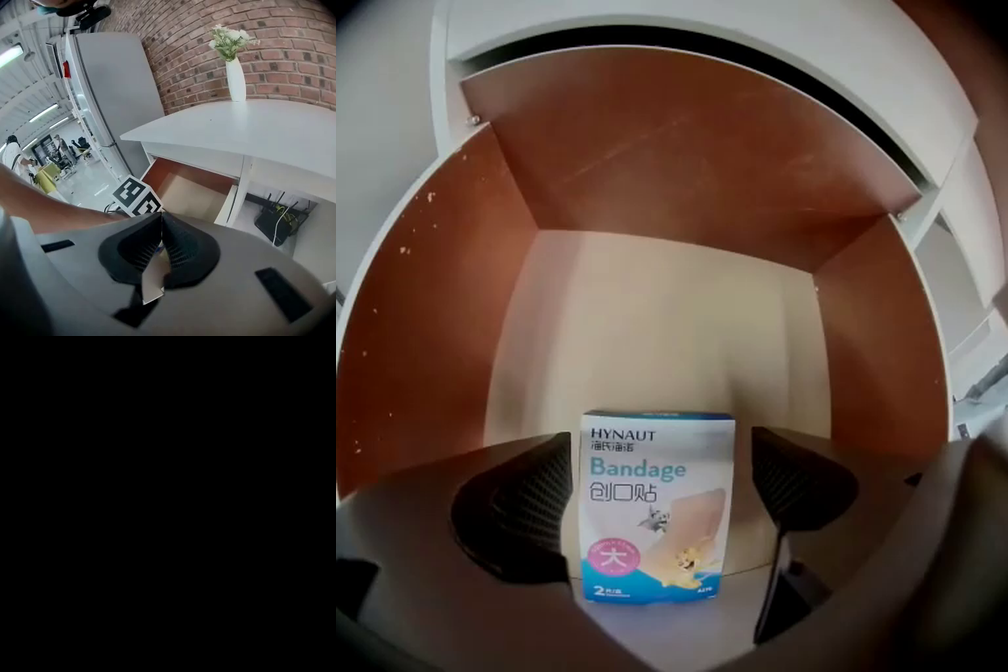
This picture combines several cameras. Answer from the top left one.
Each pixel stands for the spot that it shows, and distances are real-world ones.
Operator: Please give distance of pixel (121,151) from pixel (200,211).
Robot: Roughly 59 centimeters in a straight line.
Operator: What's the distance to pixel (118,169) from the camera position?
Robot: About 78 centimeters from the camera.
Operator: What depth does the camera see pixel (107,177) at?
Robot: I'd estimate 185 centimeters.
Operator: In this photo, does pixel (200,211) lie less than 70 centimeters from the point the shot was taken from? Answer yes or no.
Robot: yes
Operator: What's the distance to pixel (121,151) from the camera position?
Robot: 63 centimeters.
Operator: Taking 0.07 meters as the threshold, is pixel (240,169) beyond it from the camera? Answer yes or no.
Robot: yes
